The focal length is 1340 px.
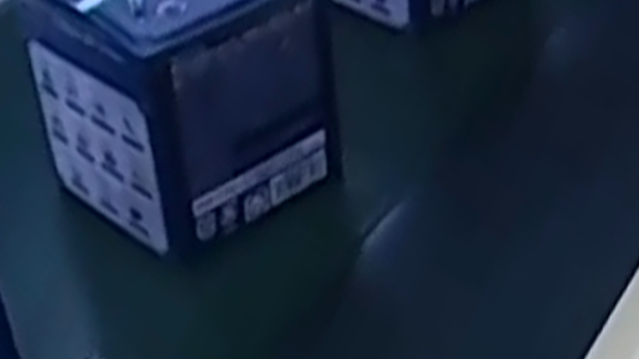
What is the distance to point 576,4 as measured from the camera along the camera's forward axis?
88.3cm

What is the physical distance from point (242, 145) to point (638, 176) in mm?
598

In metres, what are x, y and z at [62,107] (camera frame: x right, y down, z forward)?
(-0.093, -0.026, 0.488)

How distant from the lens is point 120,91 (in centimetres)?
44.9

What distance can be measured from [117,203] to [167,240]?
2.8cm

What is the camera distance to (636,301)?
1119 millimetres

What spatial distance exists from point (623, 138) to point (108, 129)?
0.580 meters

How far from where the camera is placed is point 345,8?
62.6cm

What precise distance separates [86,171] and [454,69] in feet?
0.705

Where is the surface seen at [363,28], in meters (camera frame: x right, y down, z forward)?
(0.021, -0.071, 0.627)

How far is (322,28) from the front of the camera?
0.472 m

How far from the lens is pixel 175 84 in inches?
17.30

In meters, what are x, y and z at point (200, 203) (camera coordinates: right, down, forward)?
(-0.042, 0.009, 0.470)

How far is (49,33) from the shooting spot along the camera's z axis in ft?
1.540

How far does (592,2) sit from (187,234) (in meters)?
0.483

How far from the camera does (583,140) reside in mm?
980

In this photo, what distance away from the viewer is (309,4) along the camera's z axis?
18.21 inches
